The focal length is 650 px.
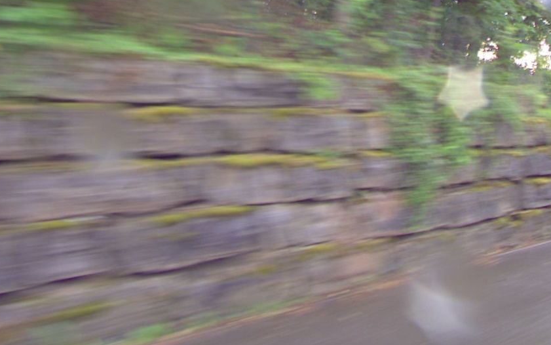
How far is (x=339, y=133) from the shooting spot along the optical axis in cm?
574

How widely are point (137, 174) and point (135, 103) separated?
0.60m

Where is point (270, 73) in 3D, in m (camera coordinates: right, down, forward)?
(-0.03, -0.77, 5.26)

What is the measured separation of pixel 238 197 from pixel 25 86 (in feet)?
5.54

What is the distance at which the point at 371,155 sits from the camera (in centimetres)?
585

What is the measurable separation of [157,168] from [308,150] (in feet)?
4.97

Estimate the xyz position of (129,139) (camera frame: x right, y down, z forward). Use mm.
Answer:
(-987, -219, 4423)

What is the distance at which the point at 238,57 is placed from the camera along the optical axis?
5104 millimetres

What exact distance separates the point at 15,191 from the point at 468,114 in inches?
191

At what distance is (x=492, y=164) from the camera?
7.27 meters

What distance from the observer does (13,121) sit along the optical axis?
3878 mm

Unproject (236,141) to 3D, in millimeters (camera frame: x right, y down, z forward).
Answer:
(-286, -232, 4908)

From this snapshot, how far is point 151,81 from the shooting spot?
459 centimetres

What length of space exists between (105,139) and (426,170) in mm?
3239

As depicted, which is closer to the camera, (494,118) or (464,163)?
(464,163)

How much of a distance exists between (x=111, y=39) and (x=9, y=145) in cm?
107

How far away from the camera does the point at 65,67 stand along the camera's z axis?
417 cm

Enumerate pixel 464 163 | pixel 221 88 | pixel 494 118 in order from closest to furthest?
pixel 221 88
pixel 464 163
pixel 494 118

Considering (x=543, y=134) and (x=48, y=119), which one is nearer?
(x=48, y=119)

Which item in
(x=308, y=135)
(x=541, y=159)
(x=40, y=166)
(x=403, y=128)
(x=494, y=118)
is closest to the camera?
(x=40, y=166)

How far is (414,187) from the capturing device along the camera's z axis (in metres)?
6.33

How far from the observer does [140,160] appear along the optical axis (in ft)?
14.4

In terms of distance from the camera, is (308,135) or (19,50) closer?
(19,50)
